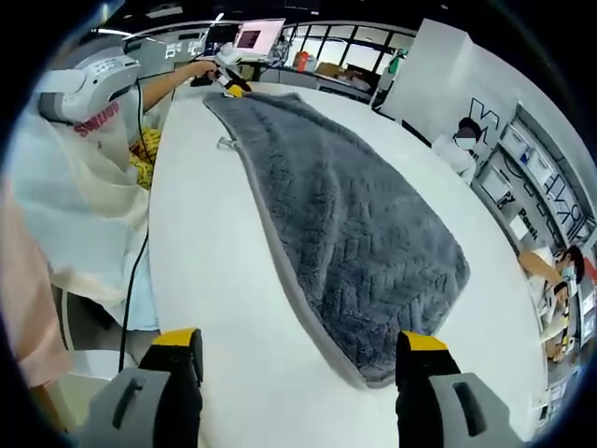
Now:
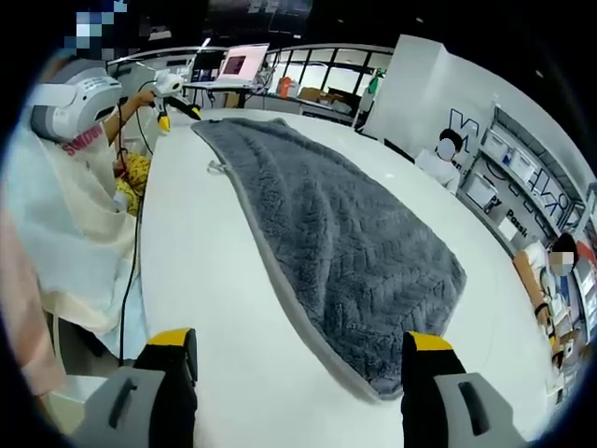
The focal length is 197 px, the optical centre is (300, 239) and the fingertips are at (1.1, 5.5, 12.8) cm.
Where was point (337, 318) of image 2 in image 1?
[335, 303]
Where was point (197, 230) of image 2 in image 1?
[204, 208]
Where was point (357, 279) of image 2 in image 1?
[360, 265]
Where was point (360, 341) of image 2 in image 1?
[355, 328]
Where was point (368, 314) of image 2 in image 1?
[366, 301]
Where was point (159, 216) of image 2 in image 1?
[167, 194]
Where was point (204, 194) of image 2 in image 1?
[214, 170]
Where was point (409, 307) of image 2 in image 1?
[407, 298]
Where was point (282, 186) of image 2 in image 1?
[292, 164]
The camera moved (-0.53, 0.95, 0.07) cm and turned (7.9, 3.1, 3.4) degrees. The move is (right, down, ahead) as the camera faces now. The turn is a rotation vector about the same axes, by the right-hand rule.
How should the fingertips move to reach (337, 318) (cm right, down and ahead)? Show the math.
Match in image 1: (335, 303)
Lens distortion: too large to triangulate
Depth ~ 15.4 cm
Right of the camera ~ 3.2 cm
Down from the camera ~ 6.7 cm
From the fingertips = (right, down, depth) - fingertips = (3.2, 6.7, 15.4) - (1.1, 5.5, 12.8) = (2.1, 1.2, 2.6) cm
Between the fingers? no
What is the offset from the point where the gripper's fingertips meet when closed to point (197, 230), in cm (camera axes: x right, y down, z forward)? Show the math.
Match in image 1: (204, 208)
Lens distortion: too large to triangulate
Depth ~ 19.1 cm
Right of the camera ~ -11.1 cm
Down from the camera ~ -1.0 cm
From the fingertips = (right, down, depth) - fingertips = (-11.1, -1.0, 19.1) - (1.1, 5.5, 12.8) = (-12.2, -6.5, 6.3) cm
Between the fingers? no
